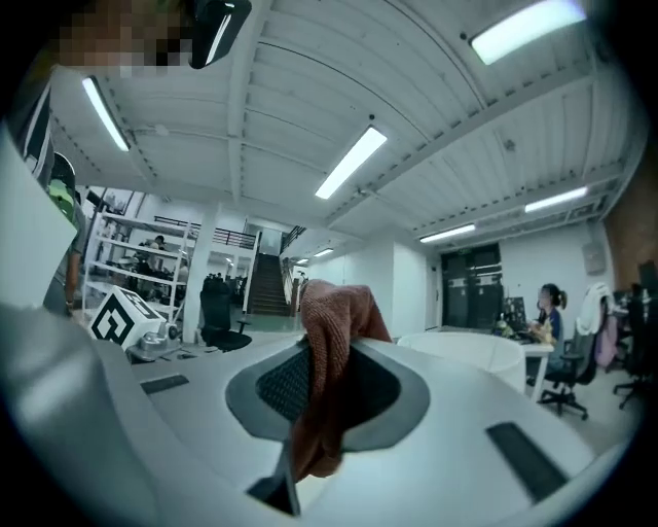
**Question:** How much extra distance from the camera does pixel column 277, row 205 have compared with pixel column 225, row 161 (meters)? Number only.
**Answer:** 1.25

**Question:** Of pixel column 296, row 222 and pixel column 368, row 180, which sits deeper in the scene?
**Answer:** pixel column 296, row 222

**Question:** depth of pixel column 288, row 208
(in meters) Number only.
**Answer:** 3.20

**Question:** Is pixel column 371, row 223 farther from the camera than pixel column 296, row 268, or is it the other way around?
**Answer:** pixel column 296, row 268

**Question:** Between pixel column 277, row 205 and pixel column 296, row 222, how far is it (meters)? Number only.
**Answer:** 0.56

